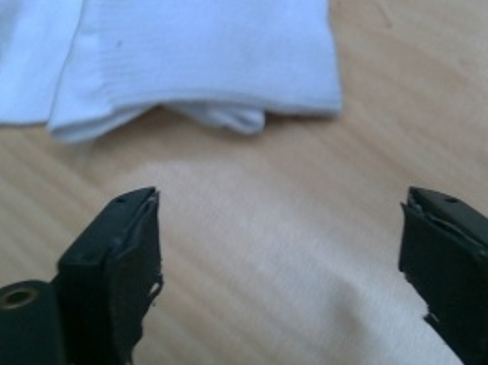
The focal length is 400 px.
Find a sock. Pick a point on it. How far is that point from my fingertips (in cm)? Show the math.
Where the fingertips would meet: at (277, 214), depth ≈ 11.2 cm
Sock: at (194, 41), depth ≈ 17.6 cm
Ahead = object depth − fingertip depth = 17.6 − 11.2 = 6.4 cm
Right of the fingertips ≈ -3.2 cm
Down from the fingertips ≈ -7.3 cm
Straight-line distance = √(ahead² + right² + down²) = √(6.4² + (-3.2)² + (-7.3)²) = 10.2 cm
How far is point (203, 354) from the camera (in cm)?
14.3
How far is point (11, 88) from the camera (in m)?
0.193
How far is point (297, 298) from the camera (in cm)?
14.9
